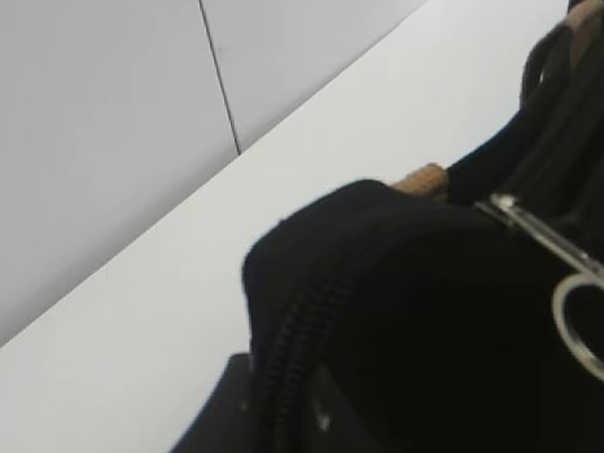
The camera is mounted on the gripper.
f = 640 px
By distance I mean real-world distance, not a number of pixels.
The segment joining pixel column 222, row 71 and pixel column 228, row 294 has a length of 8.6 inches.
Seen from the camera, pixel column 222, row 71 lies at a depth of 21.7 inches.
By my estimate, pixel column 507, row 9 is 28.2 inches from the camera.
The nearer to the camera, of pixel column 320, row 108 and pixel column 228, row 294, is pixel column 228, row 294.
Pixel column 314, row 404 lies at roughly 3.8 inches from the camera.
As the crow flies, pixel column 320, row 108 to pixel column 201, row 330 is 11.3 inches.
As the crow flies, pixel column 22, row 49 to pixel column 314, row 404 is 15.3 inches.
